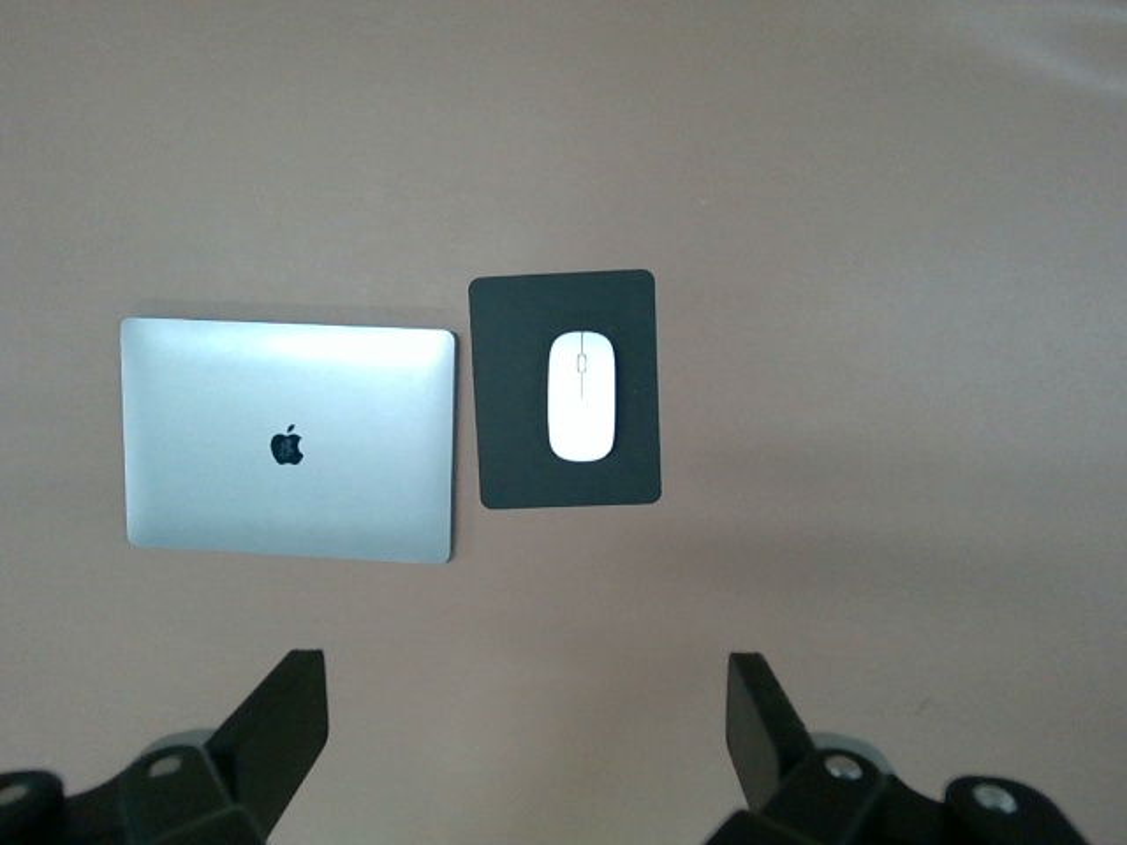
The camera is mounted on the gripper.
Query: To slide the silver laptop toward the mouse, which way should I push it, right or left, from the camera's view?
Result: right
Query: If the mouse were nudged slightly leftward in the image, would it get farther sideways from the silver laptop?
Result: no
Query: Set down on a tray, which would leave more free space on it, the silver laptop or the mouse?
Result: the mouse
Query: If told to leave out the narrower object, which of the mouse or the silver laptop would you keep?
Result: the silver laptop
